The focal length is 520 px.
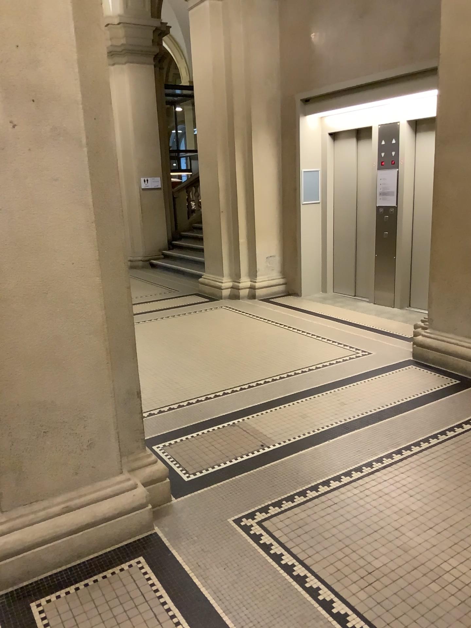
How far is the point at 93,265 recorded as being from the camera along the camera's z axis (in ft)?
7.44

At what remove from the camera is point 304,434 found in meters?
3.37

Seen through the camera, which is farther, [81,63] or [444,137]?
[444,137]

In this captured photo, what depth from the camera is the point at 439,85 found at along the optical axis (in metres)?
4.24

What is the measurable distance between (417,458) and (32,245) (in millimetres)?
2350

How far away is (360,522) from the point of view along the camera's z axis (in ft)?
8.08

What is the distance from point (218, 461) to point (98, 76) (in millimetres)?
2139

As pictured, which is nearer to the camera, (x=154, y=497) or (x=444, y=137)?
(x=154, y=497)

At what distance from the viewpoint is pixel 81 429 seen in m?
2.34

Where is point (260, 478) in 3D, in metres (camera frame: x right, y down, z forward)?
(0.14, 0.95, 2.88)

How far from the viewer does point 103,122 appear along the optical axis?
7.58 feet

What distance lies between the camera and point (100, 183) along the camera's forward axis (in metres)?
2.31

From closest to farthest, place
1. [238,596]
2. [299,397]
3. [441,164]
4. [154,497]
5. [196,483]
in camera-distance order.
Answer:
1. [238,596]
2. [154,497]
3. [196,483]
4. [299,397]
5. [441,164]

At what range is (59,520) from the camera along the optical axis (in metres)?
2.28

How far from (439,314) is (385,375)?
0.72 meters

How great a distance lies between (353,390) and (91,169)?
8.68 ft

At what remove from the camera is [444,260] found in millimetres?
4320

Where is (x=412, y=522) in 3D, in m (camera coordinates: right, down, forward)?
(0.83, 1.01, 2.44)

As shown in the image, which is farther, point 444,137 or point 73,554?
point 444,137

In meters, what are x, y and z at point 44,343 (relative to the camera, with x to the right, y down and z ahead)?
(-0.79, 0.15, 2.18)

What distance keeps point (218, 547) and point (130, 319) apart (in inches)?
44.1

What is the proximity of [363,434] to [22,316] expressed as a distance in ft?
7.25

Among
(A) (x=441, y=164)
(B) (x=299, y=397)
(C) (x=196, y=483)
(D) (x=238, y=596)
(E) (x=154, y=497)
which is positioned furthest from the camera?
(A) (x=441, y=164)
